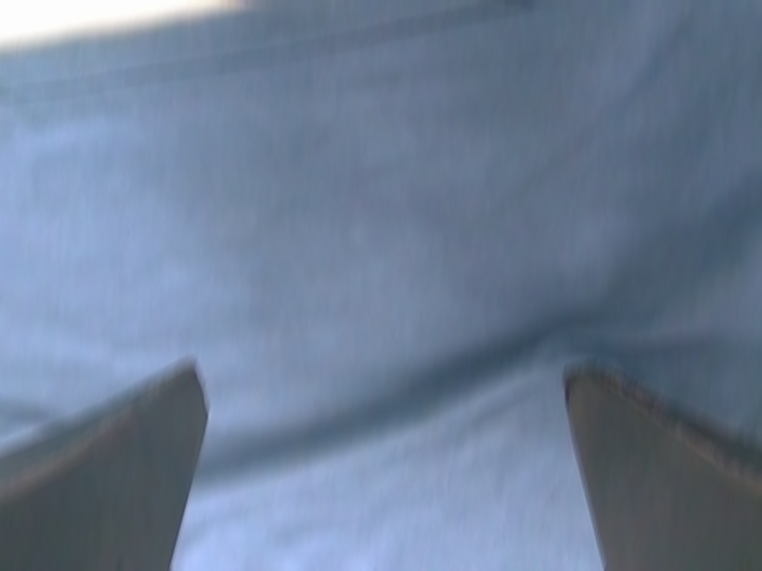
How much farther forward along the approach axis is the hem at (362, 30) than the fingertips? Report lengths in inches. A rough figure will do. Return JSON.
{"result_in": 2}
